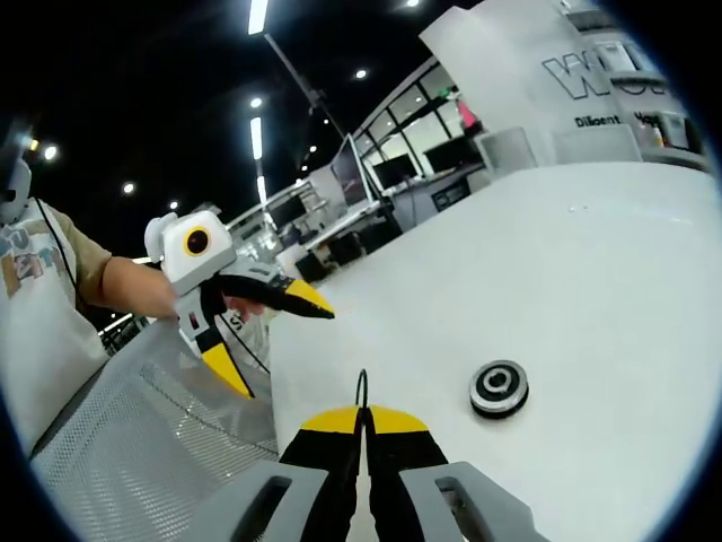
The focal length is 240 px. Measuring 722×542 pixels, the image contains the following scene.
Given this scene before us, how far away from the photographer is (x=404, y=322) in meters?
0.292

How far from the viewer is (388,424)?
0.276 ft

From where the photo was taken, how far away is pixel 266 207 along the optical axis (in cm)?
420.4

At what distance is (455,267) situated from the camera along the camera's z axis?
360mm

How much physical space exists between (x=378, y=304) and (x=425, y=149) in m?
3.743

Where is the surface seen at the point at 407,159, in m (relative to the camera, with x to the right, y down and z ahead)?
(0.524, -1.514, 2.535)

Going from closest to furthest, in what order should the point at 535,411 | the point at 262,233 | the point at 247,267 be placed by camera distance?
1. the point at 535,411
2. the point at 247,267
3. the point at 262,233

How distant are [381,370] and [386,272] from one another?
0.906ft

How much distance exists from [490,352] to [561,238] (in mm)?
241

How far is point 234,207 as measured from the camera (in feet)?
13.687

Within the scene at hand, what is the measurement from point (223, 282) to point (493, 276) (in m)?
0.320

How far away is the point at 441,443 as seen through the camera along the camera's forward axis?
5.20 inches

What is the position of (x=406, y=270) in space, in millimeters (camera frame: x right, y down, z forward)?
(80, -30, 441)

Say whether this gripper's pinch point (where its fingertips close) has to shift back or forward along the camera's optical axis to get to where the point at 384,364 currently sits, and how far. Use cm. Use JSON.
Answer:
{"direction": "forward", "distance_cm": 11.5}

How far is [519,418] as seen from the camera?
0.379 feet

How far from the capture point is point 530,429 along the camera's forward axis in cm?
10.3

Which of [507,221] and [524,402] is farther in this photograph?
[507,221]

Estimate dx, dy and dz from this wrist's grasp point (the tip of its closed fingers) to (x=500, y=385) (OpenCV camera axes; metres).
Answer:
(0.086, 0.004, 0.004)

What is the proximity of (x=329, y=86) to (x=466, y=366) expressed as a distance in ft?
12.063

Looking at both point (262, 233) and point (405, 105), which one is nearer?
point (405, 105)

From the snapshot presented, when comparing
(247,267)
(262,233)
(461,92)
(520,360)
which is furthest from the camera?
(262,233)

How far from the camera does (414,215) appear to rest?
2088 mm

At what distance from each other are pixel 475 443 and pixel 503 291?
0.591 ft

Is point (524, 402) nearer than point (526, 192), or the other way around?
point (524, 402)

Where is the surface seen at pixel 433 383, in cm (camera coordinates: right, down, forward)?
(5.9, 8.3, 18.6)

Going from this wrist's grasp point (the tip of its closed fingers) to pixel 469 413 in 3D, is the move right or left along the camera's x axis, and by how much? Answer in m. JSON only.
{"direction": "right", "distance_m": 0.072}

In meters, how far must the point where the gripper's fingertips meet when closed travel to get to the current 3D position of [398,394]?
0.080
